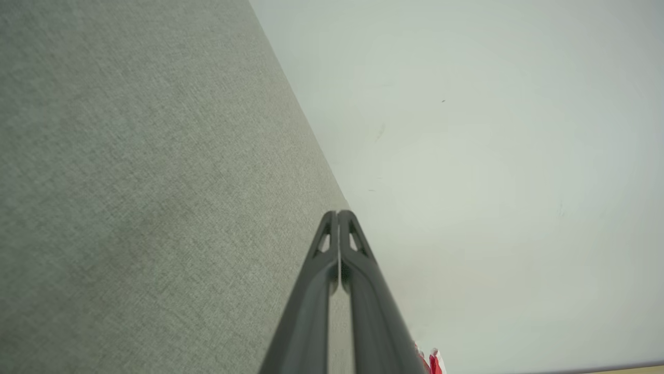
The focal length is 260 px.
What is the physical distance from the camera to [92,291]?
0.334 ft

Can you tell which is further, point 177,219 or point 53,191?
point 177,219

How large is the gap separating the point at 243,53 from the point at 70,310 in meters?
0.236

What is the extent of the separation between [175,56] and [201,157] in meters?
0.071

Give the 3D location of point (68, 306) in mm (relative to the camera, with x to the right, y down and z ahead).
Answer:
(-103, 50, 94)

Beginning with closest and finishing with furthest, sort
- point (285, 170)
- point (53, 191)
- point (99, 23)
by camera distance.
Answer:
point (53, 191) < point (99, 23) < point (285, 170)

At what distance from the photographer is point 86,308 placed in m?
0.098

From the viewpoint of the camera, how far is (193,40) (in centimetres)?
18.9

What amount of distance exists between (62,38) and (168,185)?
0.083 meters

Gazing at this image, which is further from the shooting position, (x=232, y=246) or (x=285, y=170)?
(x=285, y=170)

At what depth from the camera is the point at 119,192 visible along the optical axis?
4.69 inches

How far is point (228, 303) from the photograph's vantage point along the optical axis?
158 mm

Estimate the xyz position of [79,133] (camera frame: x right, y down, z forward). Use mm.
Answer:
(-112, -20, 110)

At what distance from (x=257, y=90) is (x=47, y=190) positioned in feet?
0.618

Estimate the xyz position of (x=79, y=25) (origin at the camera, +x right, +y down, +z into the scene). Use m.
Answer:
(-0.124, -0.076, 0.118)

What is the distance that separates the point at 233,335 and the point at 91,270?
88 mm

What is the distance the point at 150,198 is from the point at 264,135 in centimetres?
12.6

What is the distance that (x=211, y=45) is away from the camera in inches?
8.14

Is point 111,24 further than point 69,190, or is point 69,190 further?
point 111,24

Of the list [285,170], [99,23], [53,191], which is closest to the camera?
[53,191]

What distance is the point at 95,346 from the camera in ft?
0.322

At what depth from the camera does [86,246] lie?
103 mm

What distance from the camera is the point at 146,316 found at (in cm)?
11.7
